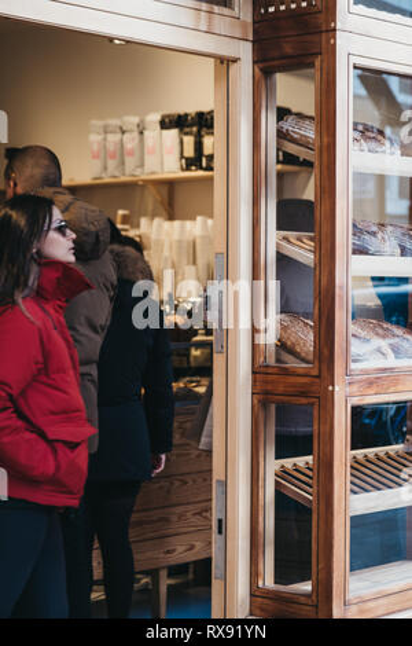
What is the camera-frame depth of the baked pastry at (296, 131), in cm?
327.5
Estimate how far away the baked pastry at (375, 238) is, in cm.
342.2
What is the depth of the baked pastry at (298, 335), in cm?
328.1
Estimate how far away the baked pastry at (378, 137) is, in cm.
340.0
